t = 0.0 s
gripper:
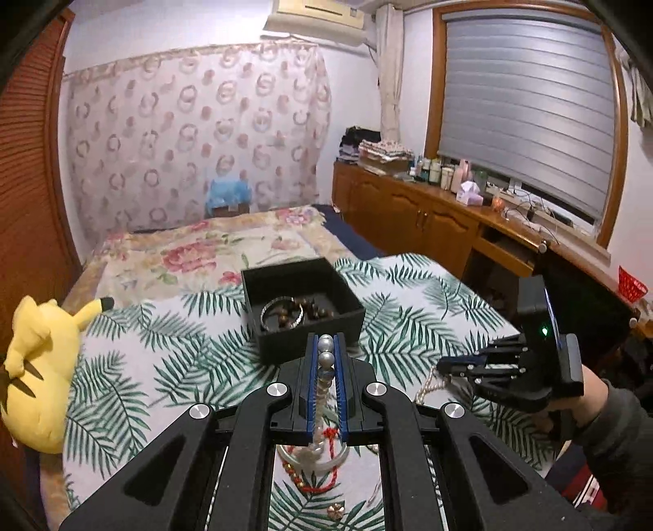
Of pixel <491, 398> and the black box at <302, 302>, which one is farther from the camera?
black box at <302, 302>
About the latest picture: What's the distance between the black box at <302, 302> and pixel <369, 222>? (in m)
1.71
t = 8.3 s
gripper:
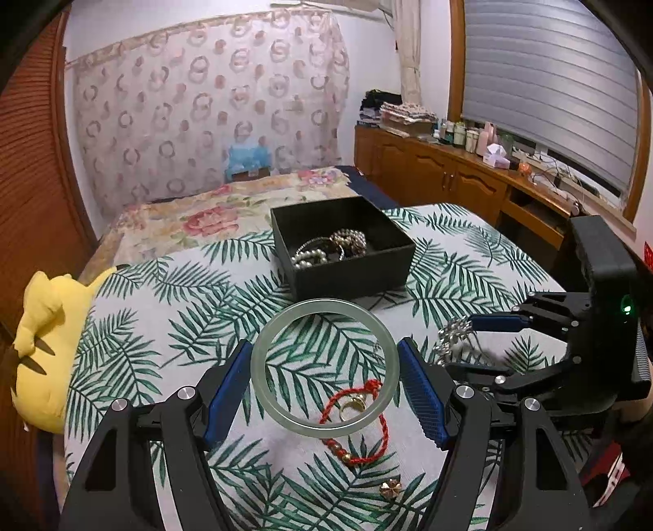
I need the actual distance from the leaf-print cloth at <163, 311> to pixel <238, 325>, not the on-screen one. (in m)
0.10
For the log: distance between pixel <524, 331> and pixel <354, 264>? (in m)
0.22
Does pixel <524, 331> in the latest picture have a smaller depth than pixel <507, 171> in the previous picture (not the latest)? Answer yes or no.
yes
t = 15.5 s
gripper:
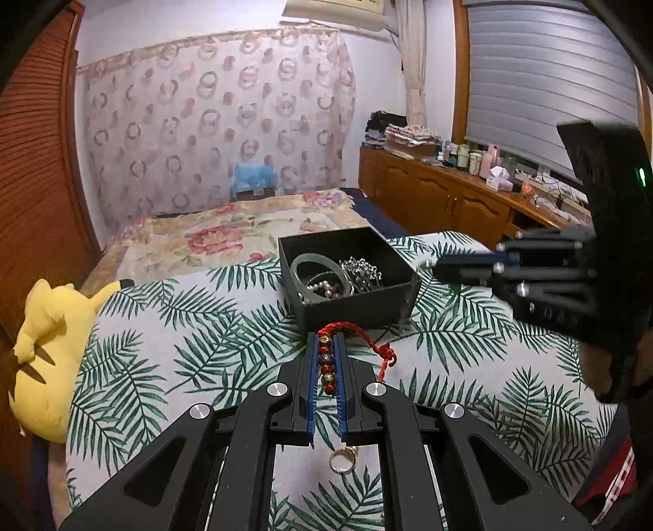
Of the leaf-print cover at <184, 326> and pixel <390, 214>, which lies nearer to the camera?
leaf-print cover at <184, 326>
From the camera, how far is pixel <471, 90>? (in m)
1.26
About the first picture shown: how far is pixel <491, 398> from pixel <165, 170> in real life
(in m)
2.20
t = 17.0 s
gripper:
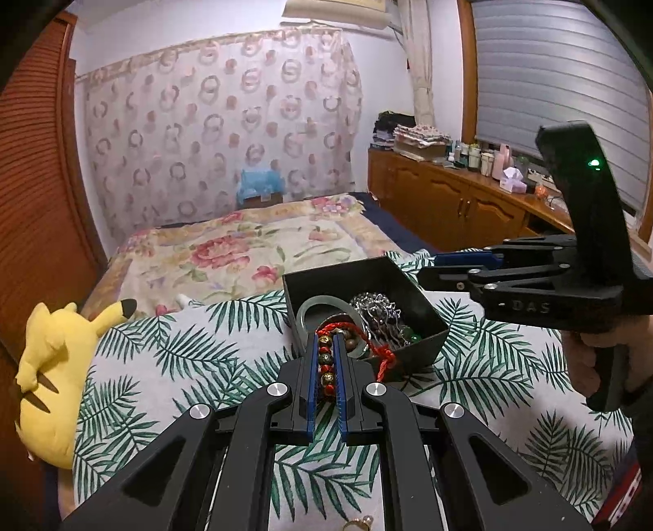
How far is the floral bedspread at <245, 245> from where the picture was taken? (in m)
1.04
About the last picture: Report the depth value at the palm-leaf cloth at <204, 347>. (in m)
0.25
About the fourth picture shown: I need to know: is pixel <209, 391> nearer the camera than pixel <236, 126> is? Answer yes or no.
yes
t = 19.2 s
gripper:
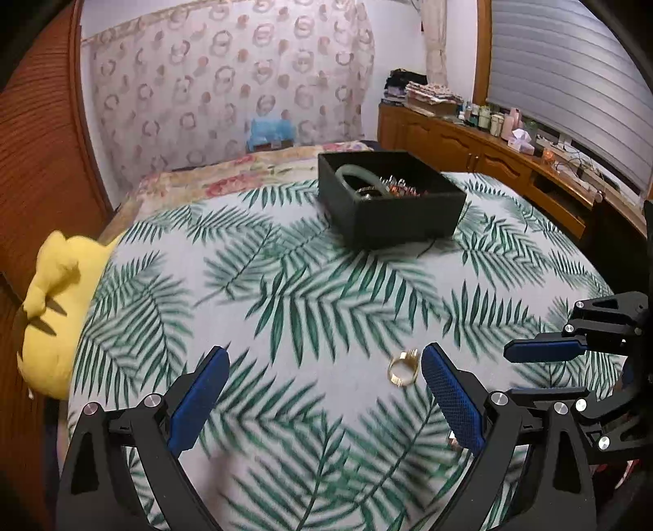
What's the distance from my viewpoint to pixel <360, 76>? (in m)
1.59
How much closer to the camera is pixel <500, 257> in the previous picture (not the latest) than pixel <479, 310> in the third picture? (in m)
0.13
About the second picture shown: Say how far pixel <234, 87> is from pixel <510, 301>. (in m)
2.11
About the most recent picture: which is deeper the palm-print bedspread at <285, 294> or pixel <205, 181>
pixel <205, 181>
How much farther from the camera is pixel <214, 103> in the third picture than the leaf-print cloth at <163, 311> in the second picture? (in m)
1.19
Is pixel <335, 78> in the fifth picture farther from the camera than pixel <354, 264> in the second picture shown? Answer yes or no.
yes
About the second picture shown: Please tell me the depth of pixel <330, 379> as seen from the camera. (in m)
0.20
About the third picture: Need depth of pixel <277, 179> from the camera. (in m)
1.98
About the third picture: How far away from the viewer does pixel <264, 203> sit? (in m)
1.34
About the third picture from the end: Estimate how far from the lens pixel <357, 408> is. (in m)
0.07
